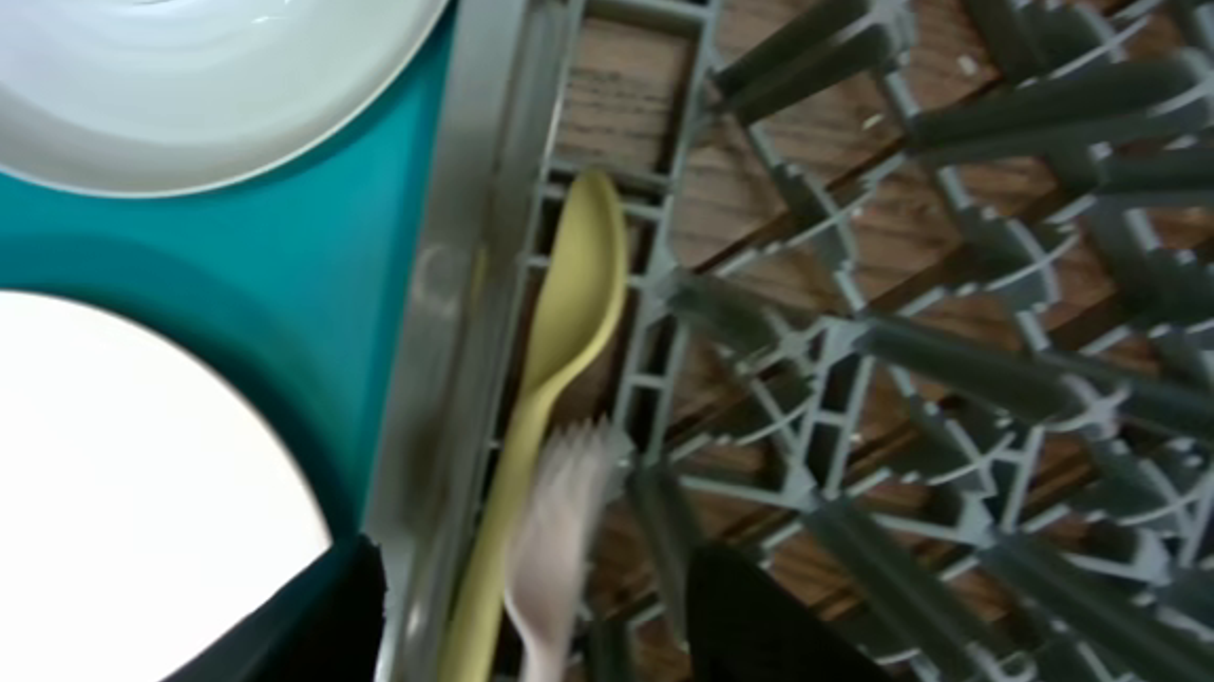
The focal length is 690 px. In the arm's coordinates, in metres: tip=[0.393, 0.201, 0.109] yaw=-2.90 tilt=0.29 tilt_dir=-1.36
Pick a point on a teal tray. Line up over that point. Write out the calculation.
Teal tray: at (258, 269)
Where the gripper would land: (530, 413)
Offset right in the picture: about -0.079 m
Offset up in the picture: about 0.035 m
Picture right, in the arm's axes = (cos(yaw), sin(yaw)) = (cos(-2.90), sin(-2.90)) = (-0.971, -0.239)
Picture up, in the arm's axes = (-sin(yaw), cos(yaw)) = (0.239, -0.971)
Move = offset right * picture right + offset up * picture up = -0.079 * (-0.971, -0.239) + 0.035 * (0.239, -0.971) = (0.085, -0.015) m
New position = tip + move = (0.393, 0.201) + (0.085, -0.015) = (0.478, 0.186) m
Distance to move = sqrt(0.085^2 + (-0.015)^2) = 0.086 m
Lined up already (within 0.02 m)? 0.086 >= 0.02, so no
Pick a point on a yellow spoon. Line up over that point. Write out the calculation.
Yellow spoon: at (577, 311)
Where the gripper would land: (530, 413)
Offset right in the picture: about 0.012 m
Offset up in the picture: about 0.027 m
Picture right, in the arm's axes = (cos(yaw), sin(yaw)) = (cos(-2.90), sin(-2.90)) = (-0.971, -0.239)
Picture up, in the arm's axes = (-sin(yaw), cos(yaw)) = (0.239, -0.971)
Move = offset right * picture right + offset up * picture up = 0.012 * (-0.971, -0.239) + 0.027 * (0.239, -0.971) = (-0.005, -0.029) m
New position = tip + move = (0.393, 0.201) + (-0.005, -0.029) = (0.388, 0.172) m
Distance to move = sqrt((-0.005)^2 + (-0.029)^2) = 0.029 m
Lined up already (within 0.02 m)? 0.029 >= 0.02, so no
